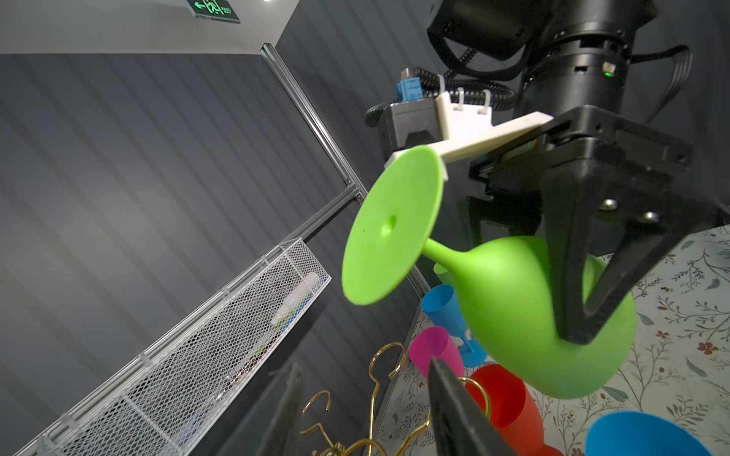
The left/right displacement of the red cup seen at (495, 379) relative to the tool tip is 0.19 metres right.
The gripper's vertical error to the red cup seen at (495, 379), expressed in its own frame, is 0.26 metres down.
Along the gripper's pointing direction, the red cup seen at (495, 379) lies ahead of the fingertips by 0.18 metres.
